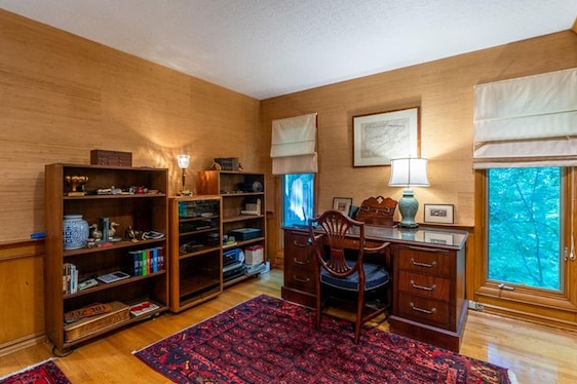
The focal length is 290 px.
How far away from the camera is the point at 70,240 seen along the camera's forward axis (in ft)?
7.18

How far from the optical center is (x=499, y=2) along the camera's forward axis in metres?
2.07

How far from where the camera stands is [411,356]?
2098mm

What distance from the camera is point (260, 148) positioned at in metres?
4.44

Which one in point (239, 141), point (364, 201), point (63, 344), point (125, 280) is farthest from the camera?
point (239, 141)

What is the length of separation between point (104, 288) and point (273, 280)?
195cm

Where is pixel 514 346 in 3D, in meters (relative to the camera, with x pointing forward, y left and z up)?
(2.24, -1.73, -1.18)

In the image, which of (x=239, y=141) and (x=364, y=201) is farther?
(x=239, y=141)

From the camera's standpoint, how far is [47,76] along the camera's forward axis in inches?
92.1

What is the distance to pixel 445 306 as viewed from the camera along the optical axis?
2.22m

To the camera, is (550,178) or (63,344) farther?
(550,178)

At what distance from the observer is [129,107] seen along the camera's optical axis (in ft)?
9.43

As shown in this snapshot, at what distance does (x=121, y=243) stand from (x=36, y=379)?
995 mm

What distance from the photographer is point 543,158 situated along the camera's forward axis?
2.52 meters

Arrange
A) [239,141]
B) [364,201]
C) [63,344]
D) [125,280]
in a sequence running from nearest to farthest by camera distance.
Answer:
1. [63,344]
2. [125,280]
3. [364,201]
4. [239,141]

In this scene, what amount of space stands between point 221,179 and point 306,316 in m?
2.04

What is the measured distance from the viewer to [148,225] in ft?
9.52

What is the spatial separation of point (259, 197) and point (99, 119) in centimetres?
207

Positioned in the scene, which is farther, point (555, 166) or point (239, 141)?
point (239, 141)

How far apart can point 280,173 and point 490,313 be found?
2844mm

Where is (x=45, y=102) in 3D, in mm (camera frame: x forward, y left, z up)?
(2331, 1997, 739)

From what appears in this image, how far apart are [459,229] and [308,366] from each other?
6.59ft

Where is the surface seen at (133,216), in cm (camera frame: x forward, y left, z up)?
(286, 155, -24)
